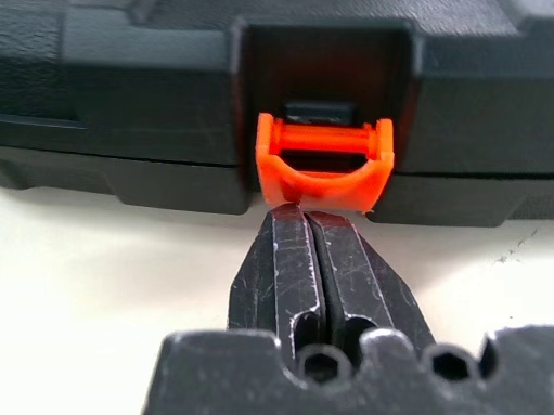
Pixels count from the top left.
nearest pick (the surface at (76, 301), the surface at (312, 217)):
the surface at (312, 217)
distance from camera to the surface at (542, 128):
0.088 m
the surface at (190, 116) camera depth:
0.092 m
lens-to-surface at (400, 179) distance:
0.103 m
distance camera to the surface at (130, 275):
0.127 m
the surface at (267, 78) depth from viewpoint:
0.091 m
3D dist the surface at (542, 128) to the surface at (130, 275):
0.111 m
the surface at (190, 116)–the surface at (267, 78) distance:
0.018 m
